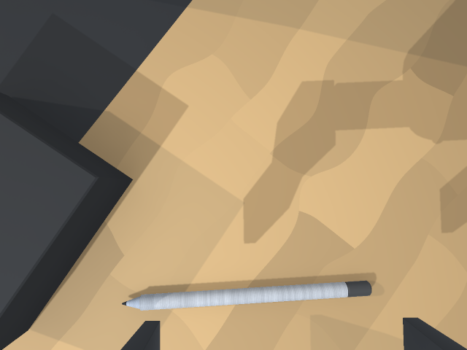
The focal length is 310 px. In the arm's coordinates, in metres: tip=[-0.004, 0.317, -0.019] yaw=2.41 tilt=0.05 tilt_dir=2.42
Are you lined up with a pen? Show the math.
Pen: pixel (250, 295)
Where the gripper would land: (263, 298)
Error right in the picture ≈ -0.007 m
Error up in the picture ≈ 0.002 m
Picture right, in the arm's axes = (cos(yaw), sin(yaw)) = (cos(2.41), sin(2.41)) = (-0.744, 0.668)
Picture up, in the arm's axes = (-sin(yaw), cos(yaw)) = (-0.668, -0.744)
Move = error right × picture right + error up × picture up = -0.007 × (-0.744, 0.668) + 0.002 × (-0.668, -0.744) = (0.004, -0.006) m
Goal = tip + move = (-0.004, 0.317) + (0.004, -0.006) = (0.000, 0.311) m
Distance to move = √(0.004² + (-0.006)²) = 0.007 m
Lined up (within 0.02 m)? 0.007 < 0.02, so yes
